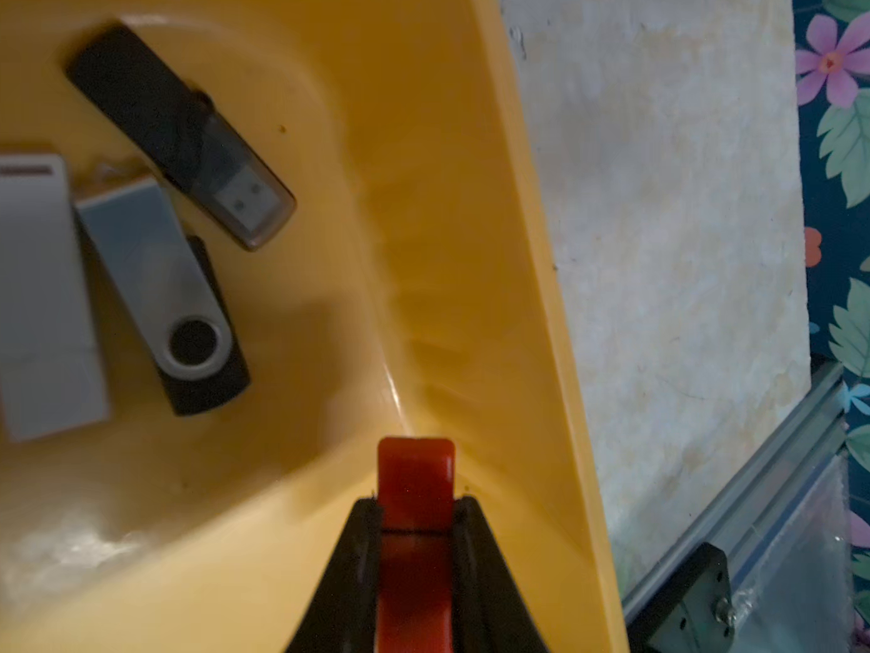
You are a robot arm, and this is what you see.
The white drive at (26,292) lies at roughly 8.8 centimeters from the camera.
The silver drive at (152,266) lies at roughly 9.7 centimeters from the camera.
The red drive at (415,473) has a depth from the camera of 8.6 centimeters.
The black drive at (146,97) is approximately 2.0 centimeters in width.
